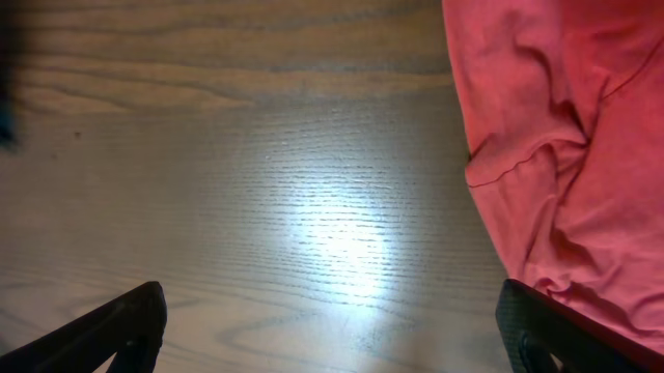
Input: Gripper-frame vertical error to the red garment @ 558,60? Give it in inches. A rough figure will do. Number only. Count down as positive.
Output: -2
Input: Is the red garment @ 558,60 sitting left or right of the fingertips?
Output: right
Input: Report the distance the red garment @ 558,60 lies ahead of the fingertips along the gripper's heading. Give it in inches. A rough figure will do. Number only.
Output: 5
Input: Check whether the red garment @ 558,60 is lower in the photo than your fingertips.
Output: no
